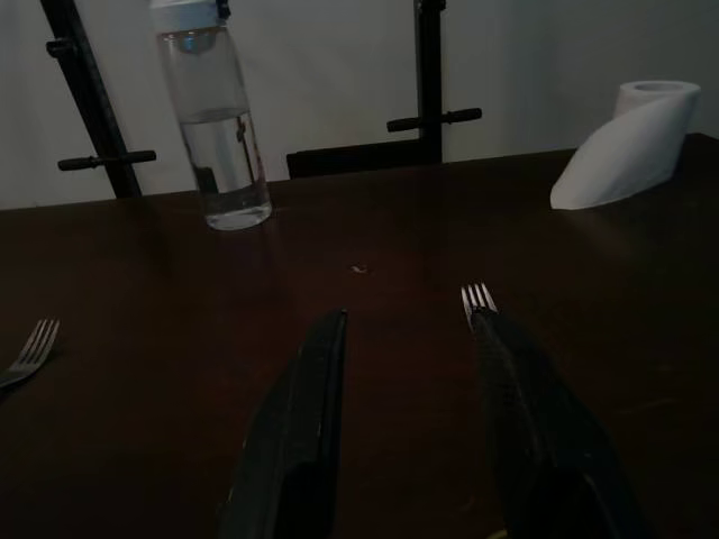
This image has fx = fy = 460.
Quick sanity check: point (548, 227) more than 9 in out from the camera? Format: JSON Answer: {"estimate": true}
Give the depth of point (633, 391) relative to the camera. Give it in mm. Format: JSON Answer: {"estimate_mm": 237}
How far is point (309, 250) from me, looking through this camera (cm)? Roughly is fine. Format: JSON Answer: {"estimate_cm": 42}
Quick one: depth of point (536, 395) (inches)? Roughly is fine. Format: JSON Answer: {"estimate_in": 3}
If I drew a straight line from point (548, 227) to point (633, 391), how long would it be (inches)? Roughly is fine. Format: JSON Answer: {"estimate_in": 8}
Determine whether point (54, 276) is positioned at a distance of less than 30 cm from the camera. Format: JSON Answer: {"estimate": false}
